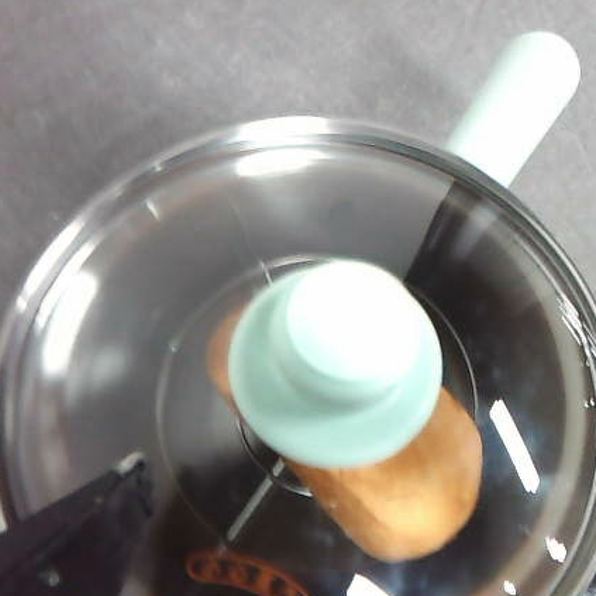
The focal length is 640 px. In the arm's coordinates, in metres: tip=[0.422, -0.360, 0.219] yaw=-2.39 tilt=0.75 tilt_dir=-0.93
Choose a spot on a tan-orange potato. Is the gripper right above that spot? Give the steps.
Tan-orange potato: pixel (403, 476)
Where the gripper would land: (372, 503)
Gap right in the picture ≈ 0.008 m
Gap up in the picture ≈ 0.007 m
Picture right, in the arm's axes = (cos(yaw), sin(yaw)) = (cos(-2.39), sin(-2.39)) = (-0.731, -0.683)
Picture up, in the arm's axes = (-sin(yaw), cos(yaw)) = (0.683, -0.731)
Move = gap right × picture right + gap up × picture up = 0.008 × (-0.731, -0.683) + 0.007 × (0.683, -0.731) = (-0.001, -0.011) m
Goal = tip + move = (0.422, -0.360) + (-0.001, -0.011) = (0.421, -0.371) m
Distance to move = √((-0.001)² + (-0.011)²) = 0.011 m
Lined up (within 0.02 m)? 0.011 < 0.02, so yes
